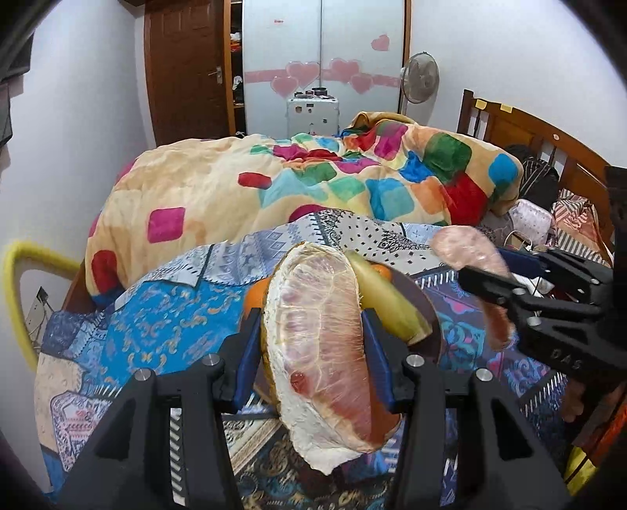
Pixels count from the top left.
The spot at pixel (468,323) from the spot at pixel (505,265), distance, in millimeters? Digits only.
120
whether the spot at pixel (505,265) is farther from the viewer than the spot at pixel (409,177)
No
Looking at this photo, what's the depth of the spot at pixel (420,208), in millimeters? Digits only.
515
Estimate the distance between the camera and the spot at pixel (468,323). (in millimeters) Digits only.
227
What depth does the camera see the spot at pixel (321,319) at, in millimeters? Digits only.
108
Length of the straight line joining the spot at pixel (248,257) and the spot at pixel (481,118), in millimeters? Digits only.
1608
Between the spot at pixel (248,257) and the spot at pixel (481,118), which is further from where the shot was taken?
spot at pixel (481,118)
